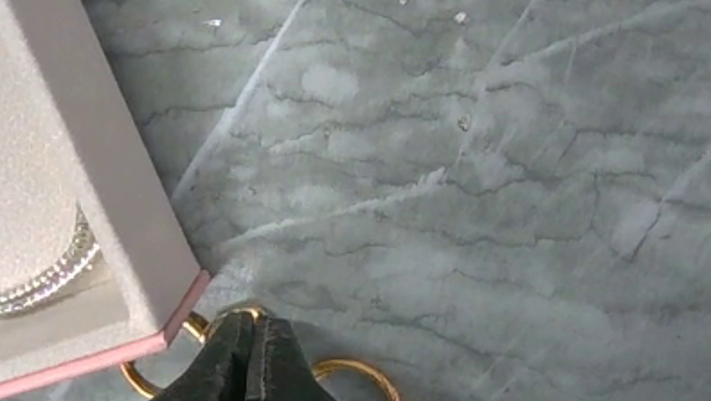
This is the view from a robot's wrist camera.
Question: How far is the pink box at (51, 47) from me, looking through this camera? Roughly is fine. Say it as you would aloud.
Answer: Five inches

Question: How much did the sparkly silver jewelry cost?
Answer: Can't tell from a photo

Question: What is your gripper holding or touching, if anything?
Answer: Seemingly a gold-colored ring or hoop

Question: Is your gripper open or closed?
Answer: It looks closed

